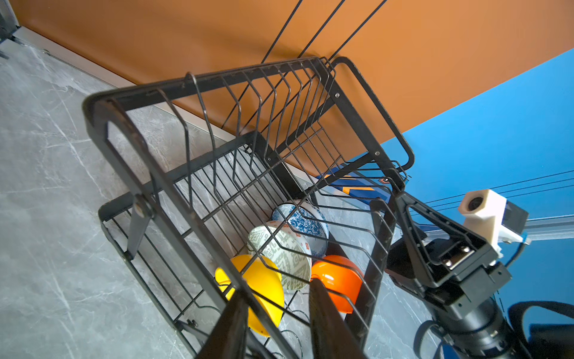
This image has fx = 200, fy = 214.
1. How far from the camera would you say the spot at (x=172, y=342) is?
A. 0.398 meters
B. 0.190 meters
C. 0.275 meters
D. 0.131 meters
C. 0.275 meters
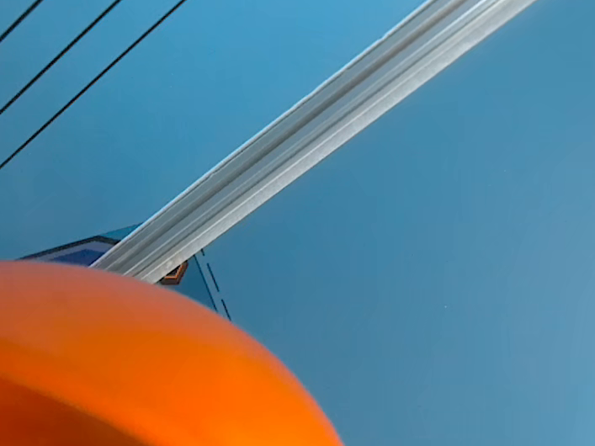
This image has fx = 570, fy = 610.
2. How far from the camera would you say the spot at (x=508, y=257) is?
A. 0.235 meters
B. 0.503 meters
B. 0.503 meters
